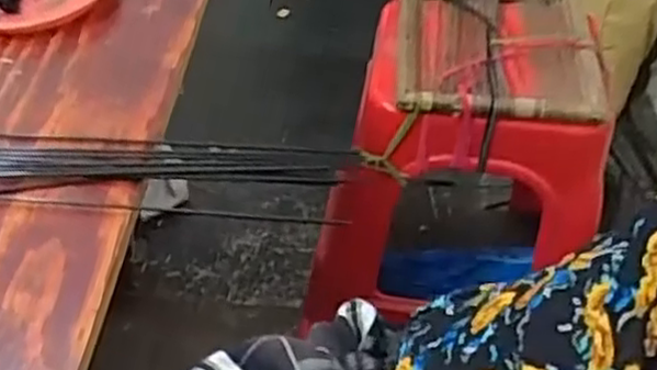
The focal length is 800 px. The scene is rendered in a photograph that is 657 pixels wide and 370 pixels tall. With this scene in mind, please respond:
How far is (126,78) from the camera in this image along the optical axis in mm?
598

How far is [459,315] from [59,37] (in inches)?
17.71

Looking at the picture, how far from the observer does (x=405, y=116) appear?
104.3 centimetres

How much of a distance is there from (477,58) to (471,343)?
826 millimetres

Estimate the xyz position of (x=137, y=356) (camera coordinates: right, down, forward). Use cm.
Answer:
(-31.5, 28.5, 129.8)

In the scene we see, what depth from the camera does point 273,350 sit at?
321 millimetres

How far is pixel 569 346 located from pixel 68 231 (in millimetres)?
320

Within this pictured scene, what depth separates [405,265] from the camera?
1.468m

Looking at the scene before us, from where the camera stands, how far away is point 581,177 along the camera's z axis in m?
1.107

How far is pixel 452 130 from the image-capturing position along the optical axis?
3.448 feet

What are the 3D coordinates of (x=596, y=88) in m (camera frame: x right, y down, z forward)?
(0.321, -0.121, 1.090)

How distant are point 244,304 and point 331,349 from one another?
115.2 cm

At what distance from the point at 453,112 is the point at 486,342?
0.785 m

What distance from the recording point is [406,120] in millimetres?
1050

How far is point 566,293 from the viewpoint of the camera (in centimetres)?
26.8

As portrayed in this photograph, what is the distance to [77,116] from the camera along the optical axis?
0.564 metres

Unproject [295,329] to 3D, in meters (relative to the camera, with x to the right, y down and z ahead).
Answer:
(-0.062, 0.251, 1.412)
